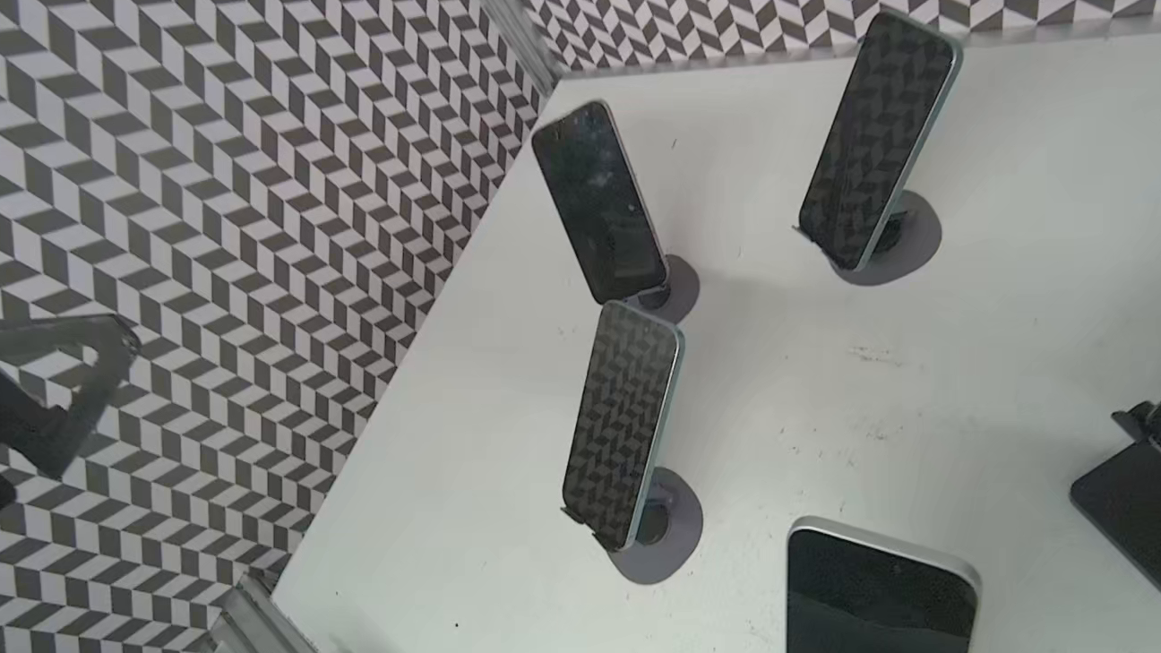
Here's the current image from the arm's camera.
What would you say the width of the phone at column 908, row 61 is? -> roughly 55 millimeters
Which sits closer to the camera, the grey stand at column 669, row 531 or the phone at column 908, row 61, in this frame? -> the phone
